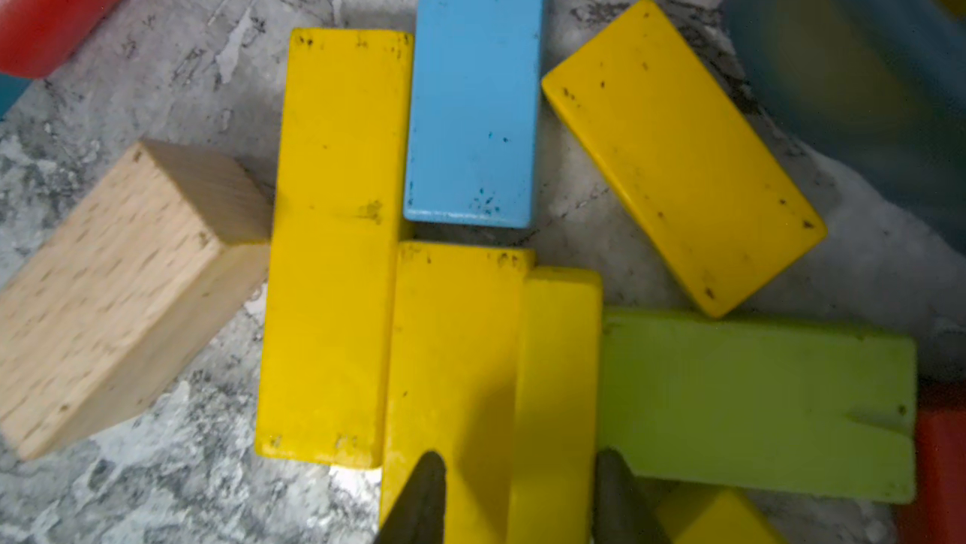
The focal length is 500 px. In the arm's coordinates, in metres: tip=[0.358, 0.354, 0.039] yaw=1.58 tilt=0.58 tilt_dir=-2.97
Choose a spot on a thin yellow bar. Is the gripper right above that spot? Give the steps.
Thin yellow bar: at (553, 385)
Spot straight below the gripper: (520, 485)
Gap right in the picture ≈ 0.006 m
Gap up in the picture ≈ 0.018 m
Picture right, in the arm's axes = (cos(yaw), sin(yaw)) = (cos(1.58), sin(1.58)) = (-0.009, 1.000)
Picture up, in the arm's axes = (-sin(yaw), cos(yaw)) = (-1.000, -0.009)
Move = gap right × picture right + gap up × picture up = 0.006 × (-0.009, 1.000) + 0.018 × (-1.000, -0.009) = (-0.018, 0.006) m
Goal = tip + move = (0.358, 0.354) + (-0.018, 0.006) = (0.340, 0.360) m
Length of the move = √((-0.018)² + 0.006²) = 0.019 m
Lined up (within 0.02 m)? 0.019 < 0.02, so yes
